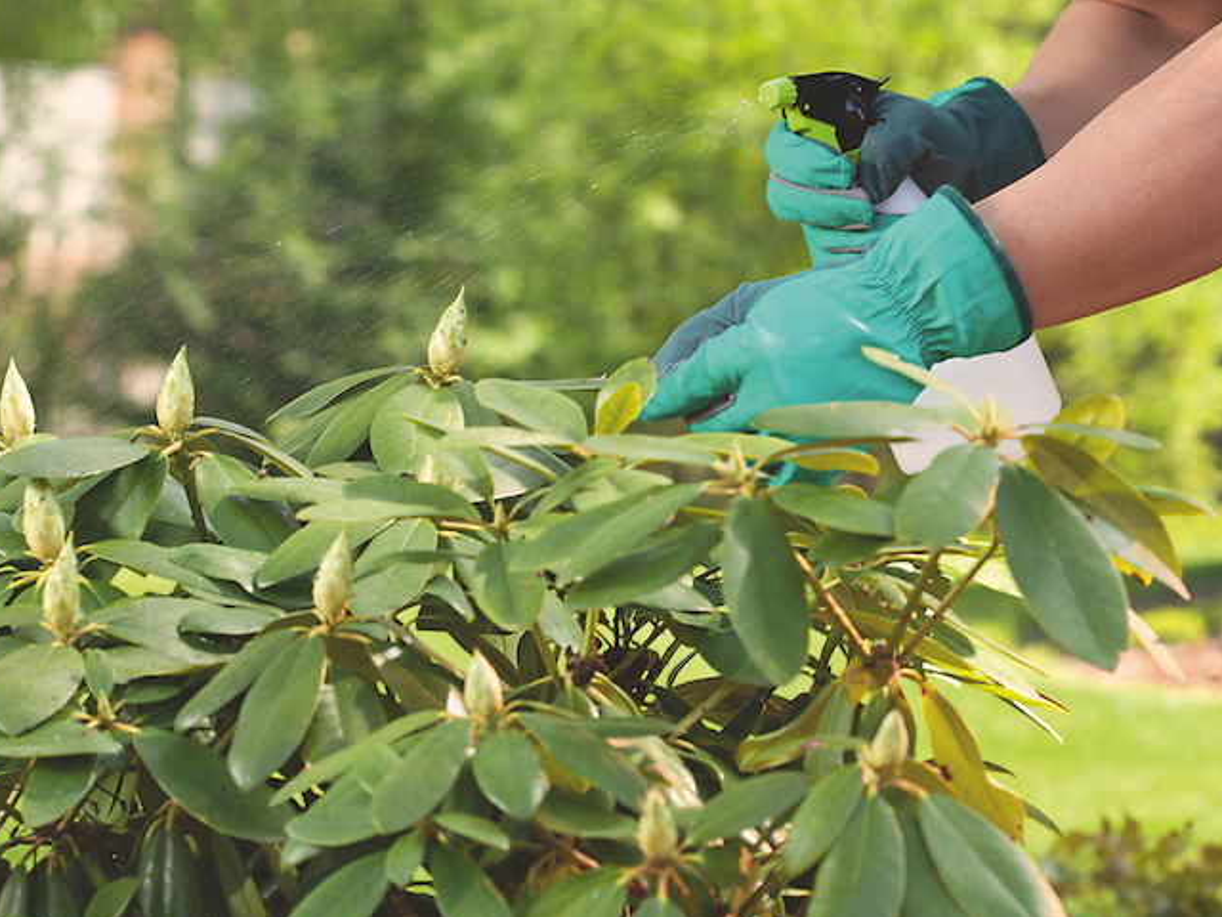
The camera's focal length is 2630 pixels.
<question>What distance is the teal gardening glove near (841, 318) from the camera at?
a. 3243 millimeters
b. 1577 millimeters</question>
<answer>b</answer>
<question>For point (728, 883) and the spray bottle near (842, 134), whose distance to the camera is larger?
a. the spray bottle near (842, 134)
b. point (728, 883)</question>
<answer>a</answer>
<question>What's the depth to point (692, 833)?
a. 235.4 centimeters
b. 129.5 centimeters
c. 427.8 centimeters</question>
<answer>b</answer>
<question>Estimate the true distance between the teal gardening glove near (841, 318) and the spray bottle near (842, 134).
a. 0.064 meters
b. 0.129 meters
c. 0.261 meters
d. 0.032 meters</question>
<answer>c</answer>
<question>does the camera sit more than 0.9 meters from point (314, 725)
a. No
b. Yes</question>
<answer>b</answer>
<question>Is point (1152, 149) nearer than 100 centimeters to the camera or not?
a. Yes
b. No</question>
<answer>b</answer>
